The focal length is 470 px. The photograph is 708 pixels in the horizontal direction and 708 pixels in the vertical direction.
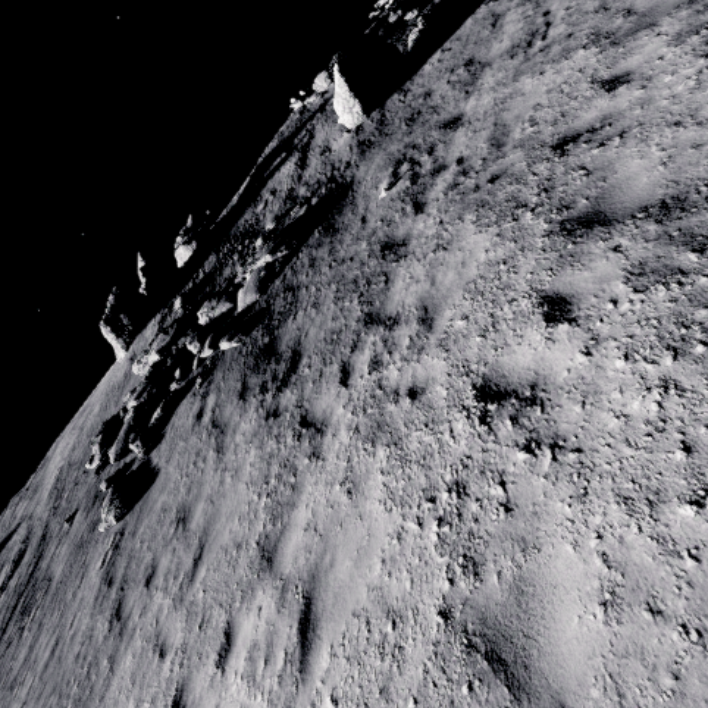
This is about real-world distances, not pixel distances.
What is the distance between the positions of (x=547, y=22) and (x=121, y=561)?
15516 millimetres

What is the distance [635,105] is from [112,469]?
657 inches

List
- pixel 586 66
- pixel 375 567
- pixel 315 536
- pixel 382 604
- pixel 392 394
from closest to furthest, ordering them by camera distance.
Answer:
1. pixel 382 604
2. pixel 375 567
3. pixel 315 536
4. pixel 392 394
5. pixel 586 66

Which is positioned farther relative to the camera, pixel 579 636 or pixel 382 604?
pixel 382 604

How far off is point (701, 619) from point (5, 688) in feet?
52.4

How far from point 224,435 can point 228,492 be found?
203 cm

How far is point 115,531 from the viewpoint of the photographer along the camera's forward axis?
490 inches

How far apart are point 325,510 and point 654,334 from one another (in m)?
4.25

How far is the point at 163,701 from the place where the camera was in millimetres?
6657

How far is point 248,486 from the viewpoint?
330 inches

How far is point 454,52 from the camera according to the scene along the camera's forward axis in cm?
1449

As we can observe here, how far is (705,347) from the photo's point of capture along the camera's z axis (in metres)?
3.13

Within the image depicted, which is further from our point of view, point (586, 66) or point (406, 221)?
point (406, 221)

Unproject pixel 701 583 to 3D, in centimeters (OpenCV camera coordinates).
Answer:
(180, 119, 246)

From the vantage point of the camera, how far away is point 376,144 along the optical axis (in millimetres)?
14787

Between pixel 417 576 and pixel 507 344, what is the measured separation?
240 centimetres

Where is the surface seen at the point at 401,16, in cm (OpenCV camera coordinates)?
(231, -1641, 2235)

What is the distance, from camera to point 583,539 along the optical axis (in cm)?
310

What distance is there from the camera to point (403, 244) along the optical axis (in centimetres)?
934

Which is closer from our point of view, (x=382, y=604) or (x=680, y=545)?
(x=680, y=545)

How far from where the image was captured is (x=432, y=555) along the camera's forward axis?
13.5 ft

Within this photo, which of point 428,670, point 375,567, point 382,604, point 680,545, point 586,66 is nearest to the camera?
point 680,545

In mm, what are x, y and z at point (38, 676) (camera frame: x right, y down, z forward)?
(-7094, 7236, 10861)
